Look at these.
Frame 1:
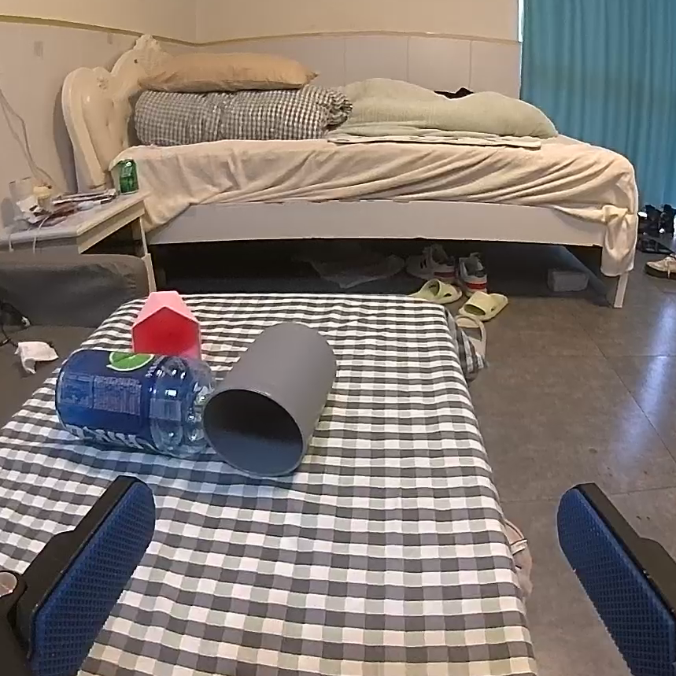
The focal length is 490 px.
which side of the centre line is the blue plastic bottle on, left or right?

left

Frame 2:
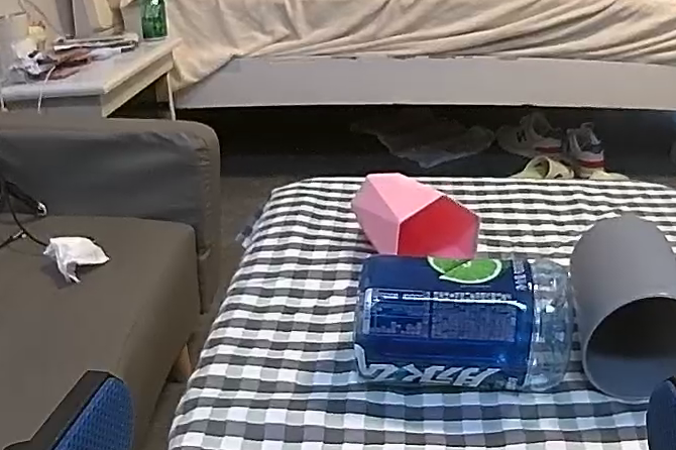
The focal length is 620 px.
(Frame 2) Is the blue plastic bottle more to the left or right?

right

